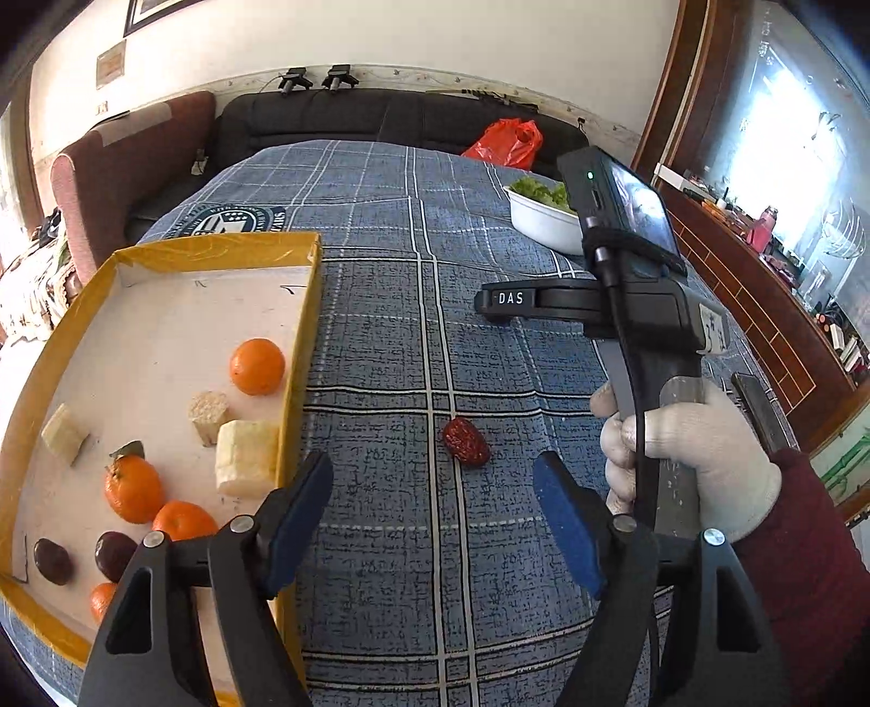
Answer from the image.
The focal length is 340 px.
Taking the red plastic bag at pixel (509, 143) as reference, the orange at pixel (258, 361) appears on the left side in the photo.
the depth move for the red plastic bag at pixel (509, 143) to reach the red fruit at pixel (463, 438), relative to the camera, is closer
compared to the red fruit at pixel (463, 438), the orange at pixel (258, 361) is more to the left in this shot.
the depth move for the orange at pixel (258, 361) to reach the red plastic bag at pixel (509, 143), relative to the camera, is farther
